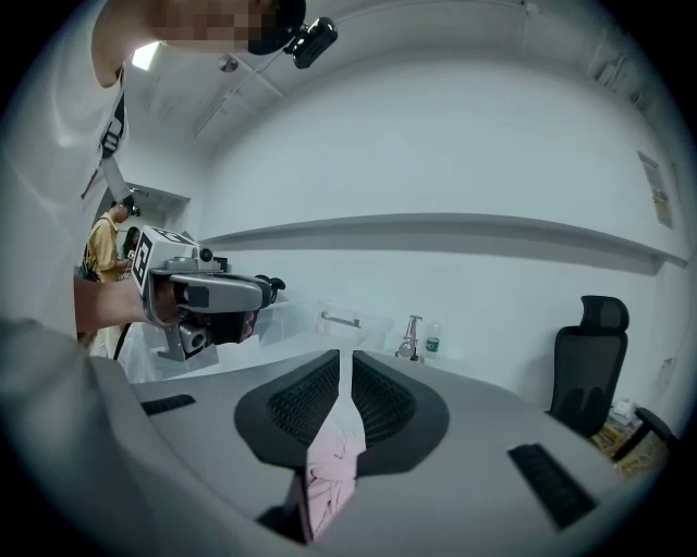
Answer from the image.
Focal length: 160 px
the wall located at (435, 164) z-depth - 0.64 meters.
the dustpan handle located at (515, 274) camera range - Not visible.
